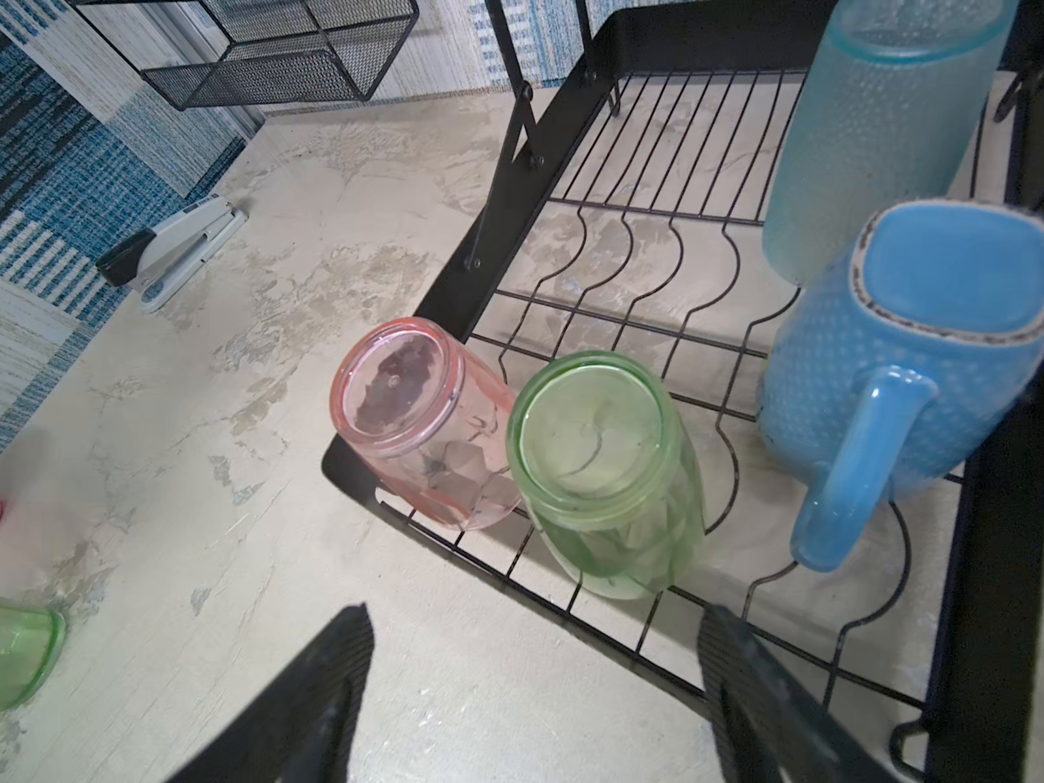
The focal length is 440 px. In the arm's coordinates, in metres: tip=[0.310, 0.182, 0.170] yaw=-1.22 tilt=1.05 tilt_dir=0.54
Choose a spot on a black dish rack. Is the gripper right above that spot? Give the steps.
Black dish rack: pixel (1000, 542)
Spot straight below the gripper: (627, 665)
Gap right in the picture ~ 0.148 m
Gap up in the picture ~ 0.037 m
Picture right, in the arm's axes = (cos(yaw), sin(yaw)) = (cos(-1.22), sin(-1.22)) = (0.344, -0.939)
Picture up, in the arm's axes = (-sin(yaw), cos(yaw)) = (0.939, 0.344)
Move = gap right * picture right + gap up * picture up = 0.148 * (0.344, -0.939) + 0.037 * (0.939, 0.344) = (0.086, -0.126) m
New position = tip + move = (0.310, 0.182) + (0.086, -0.126) = (0.396, 0.056) m
Distance to move = sqrt(0.086**2 + (-0.126)**2) = 0.153 m
Lined up (within 0.02 m)? 0.153 >= 0.02, so no
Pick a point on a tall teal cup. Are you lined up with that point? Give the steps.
Tall teal cup: pixel (877, 114)
Spot straight below the gripper: (627, 665)
Gap right in the picture ~ 0.133 m
Gap up in the picture ~ 0.177 m
Picture right, in the arm's axes = (cos(yaw), sin(yaw)) = (cos(-1.22), sin(-1.22)) = (0.344, -0.939)
Picture up, in the arm's axes = (-sin(yaw), cos(yaw)) = (0.939, 0.344)
Move = gap right * picture right + gap up * picture up = 0.133 * (0.344, -0.939) + 0.177 * (0.939, 0.344) = (0.212, -0.064) m
New position = tip + move = (0.310, 0.182) + (0.212, -0.064) = (0.522, 0.118) m
Distance to move = sqrt(0.212**2 + (-0.064)**2) = 0.221 m
Lined up (within 0.02 m)? 0.221 >= 0.02, so no
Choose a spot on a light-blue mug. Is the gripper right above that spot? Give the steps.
Light-blue mug: pixel (919, 353)
Spot straight below the gripper: (627, 665)
Gap right in the picture ~ 0.107 m
Gap up in the picture ~ 0.071 m
Picture right, in the arm's axes = (cos(yaw), sin(yaw)) = (cos(-1.22), sin(-1.22)) = (0.344, -0.939)
Picture up, in the arm's axes = (-sin(yaw), cos(yaw)) = (0.939, 0.344)
Move = gap right * picture right + gap up * picture up = 0.107 * (0.344, -0.939) + 0.071 * (0.939, 0.344) = (0.103, -0.076) m
New position = tip + move = (0.310, 0.182) + (0.103, -0.076) = (0.413, 0.106) m
Distance to move = sqrt(0.103**2 + (-0.076)**2) = 0.128 m
Lined up (within 0.02 m)? 0.128 >= 0.02, so no
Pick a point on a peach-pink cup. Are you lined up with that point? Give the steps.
Peach-pink cup: pixel (417, 421)
Spot straight below the gripper: (627, 665)
Gap right in the picture ~ -0.064 m
Gap up in the picture ~ 0.078 m
Picture right, in the arm's axes = (cos(yaw), sin(yaw)) = (cos(-1.22), sin(-1.22)) = (0.344, -0.939)
Picture up, in the arm's axes = (-sin(yaw), cos(yaw)) = (0.939, 0.344)
Move = gap right * picture right + gap up * picture up = -0.064 * (0.344, -0.939) + 0.078 * (0.939, 0.344) = (0.051, 0.087) m
New position = tip + move = (0.310, 0.182) + (0.051, 0.087) = (0.361, 0.269) m
Distance to move = sqrt(0.051**2 + 0.087**2) = 0.101 m
Lined up (within 0.02 m)? 0.101 >= 0.02, so no
